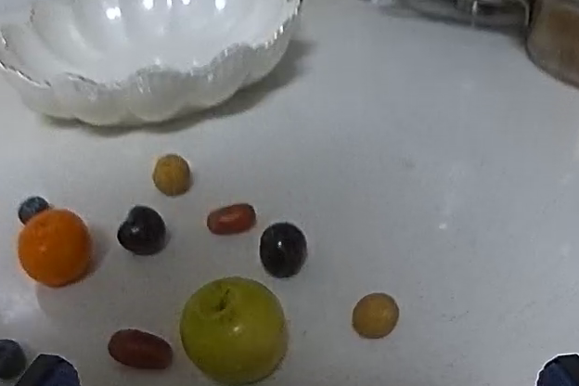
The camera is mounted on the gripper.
### Exceeds 0.02 meters in width: the green apple @ (235, 337)? Reply YES or NO.
YES

### How far is the green apple @ (235, 337) to the brown round fruit @ (374, 315)? Answer in metres.
Around 0.075 meters

### Seen from the camera, which is farther off, the brown round fruit @ (374, 315) or the green apple @ (235, 337)?
The brown round fruit

### please estimate depth for the white scalloped bowl @ (152, 47)
Answer in metres.
Around 0.571 meters

